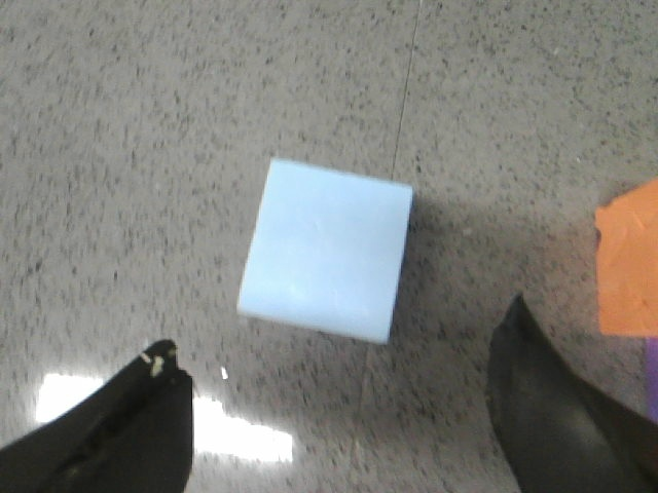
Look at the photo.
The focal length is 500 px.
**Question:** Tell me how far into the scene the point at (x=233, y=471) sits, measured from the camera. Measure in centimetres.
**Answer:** That's 23 centimetres.

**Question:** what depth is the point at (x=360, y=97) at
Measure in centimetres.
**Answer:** The point at (x=360, y=97) sits about 27 centimetres away.

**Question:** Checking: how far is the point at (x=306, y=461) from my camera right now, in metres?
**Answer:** 0.23 metres from the camera.

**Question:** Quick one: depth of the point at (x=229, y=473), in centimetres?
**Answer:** Roughly 23 centimetres from the viewpoint.

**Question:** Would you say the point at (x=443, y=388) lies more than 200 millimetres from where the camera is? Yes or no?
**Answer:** Yes.

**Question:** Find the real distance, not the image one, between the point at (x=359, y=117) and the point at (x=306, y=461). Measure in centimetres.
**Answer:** Looks like 17 centimetres.

